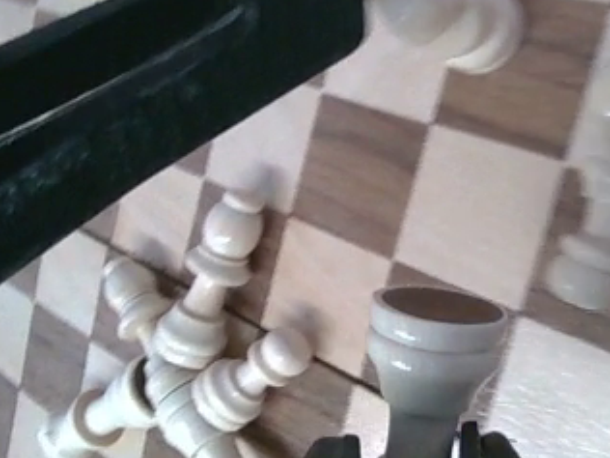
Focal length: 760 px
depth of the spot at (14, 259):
8.8 centimetres.
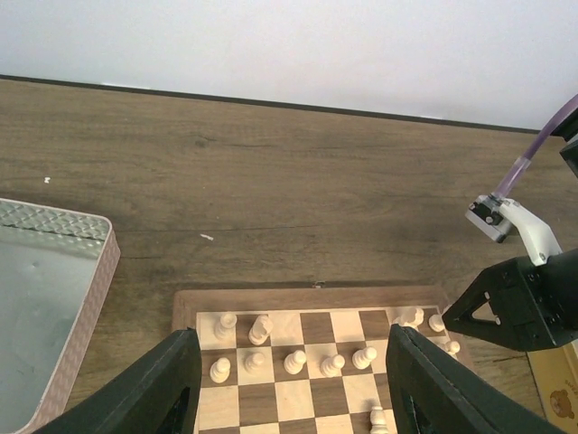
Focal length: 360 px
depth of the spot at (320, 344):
32.4 centimetres.
